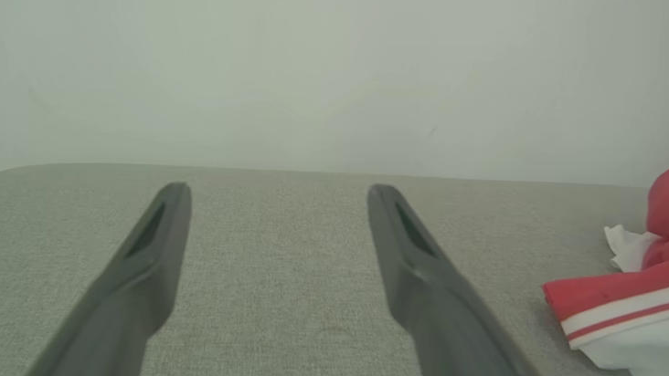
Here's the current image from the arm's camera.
**camera to the spot at 599,76 distance pls
Answer in cm. Answer in JSON.**
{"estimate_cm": 68.1}

**camera to the spot at 471,122 distance pls
Answer in cm. Answer in JSON.**
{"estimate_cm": 68.2}

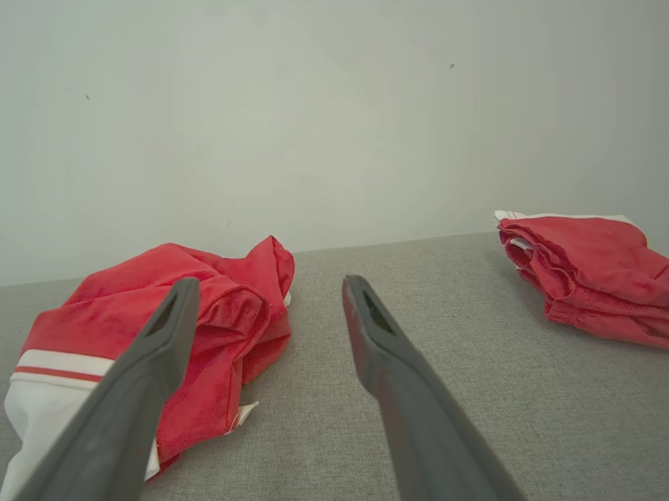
**camera to the spot at 35,433 distance pls
Answer in cm. Answer in JSON.**
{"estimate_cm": 17.0}

**camera to the spot at 232,350 distance pls
Answer in cm. Answer in JSON.**
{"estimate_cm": 21.2}

